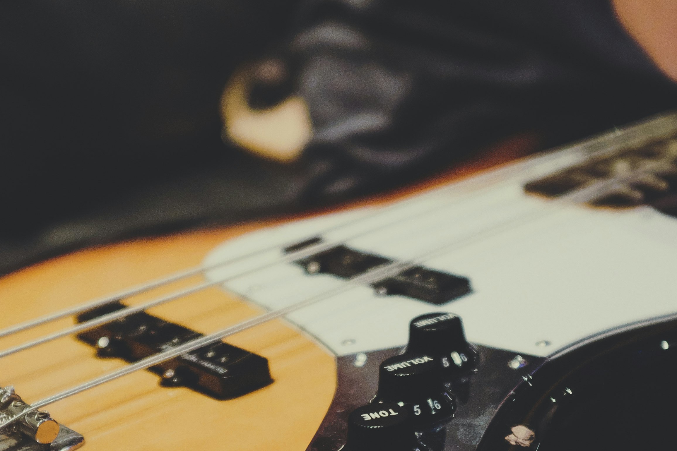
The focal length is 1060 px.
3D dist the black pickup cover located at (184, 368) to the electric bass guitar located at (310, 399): 5 cm
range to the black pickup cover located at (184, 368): 36 cm
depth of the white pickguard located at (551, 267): 43 cm
